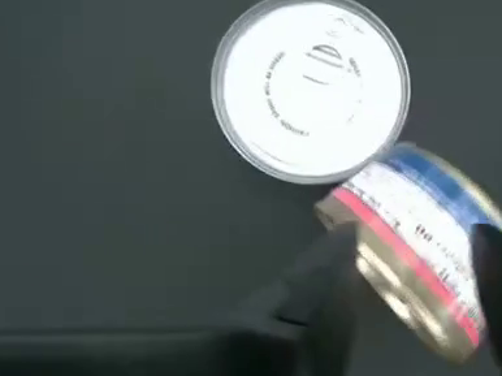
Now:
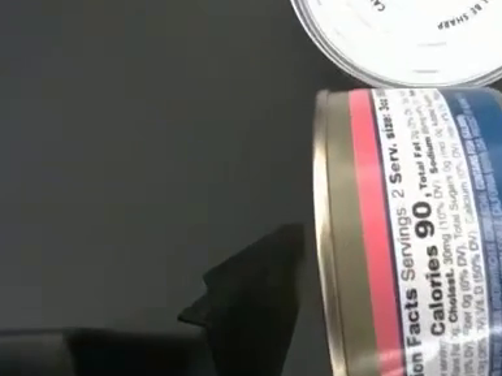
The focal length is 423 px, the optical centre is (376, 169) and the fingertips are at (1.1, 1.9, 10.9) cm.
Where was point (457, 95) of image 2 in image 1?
[391, 160]
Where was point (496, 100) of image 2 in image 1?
[412, 150]
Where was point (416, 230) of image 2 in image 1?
[426, 239]
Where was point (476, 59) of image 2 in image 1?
[379, 128]
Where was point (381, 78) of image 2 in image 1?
[334, 173]
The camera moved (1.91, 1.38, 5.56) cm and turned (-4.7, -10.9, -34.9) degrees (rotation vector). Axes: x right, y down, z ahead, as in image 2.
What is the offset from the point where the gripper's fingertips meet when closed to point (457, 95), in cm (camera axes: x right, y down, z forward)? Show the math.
Match in image 1: (391, 160)
Lens distortion: small
Without the rotation = (391, 160) rotated by (4.7, 10.9, 34.9) degrees = (481, 161)
Disparity in y = 161 - 95 = 66 px
Pixels from centre = 161 - 169 = -8 px
Depth = (focal length * move down - pixels from centre * move ahead) / disparity = (423 * 1.38 - (-8) * 5.56) / 66 = (583.74 - (-44.48)) / 66 = 628.22 / 66 = 9.5 cm
Right of the camera = (x - centre x) * depth / focal length = (457 - 376) * 9.5 / 423 = 1.8 cm
Down from the camera = (y - centre y) * depth / focal length = (95 - 169) * 9.5 / 423 = -1.7 cm
From the fingertips = (right, down, depth) - fingertips = (1.8, -1.7, 9.5) - (1.1, 1.9, 10.9) = (0.7, -3.6, -1.4) cm
Would closing now pinch that exact spot? no
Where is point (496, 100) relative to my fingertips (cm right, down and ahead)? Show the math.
Match in image 1: (412, 150)
Lens distortion: small
Without the rotation = (412, 150) rotated by (4.7, 10.9, 34.9) degrees = (506, 165)
Disparity in y = 165 - 100 = 65 px
Pixels from centre = 165 - 169 = -4 px
Depth = (focal length * move down - pixels from centre * move ahead) / disparity = (423 * 1.38 - (-4) * 5.56) / 65 = (583.74 - (-22.24)) / 65 = 605.98 / 65 = 9.3 cm
Right of the camera = (x - centre x) * depth / focal length = (496 - 376) * 9.3 / 423 = 2.6 cm
Down from the camera = (y - centre y) * depth / focal length = (100 - 169) * 9.3 / 423 = -1.5 cm
From the fingertips = (right, down, depth) - fingertips = (2.6, -1.5, 9.3) - (1.1, 1.9, 10.9) = (1.5, -3.4, -1.6) cm
Would closing now pinch that exact spot? no
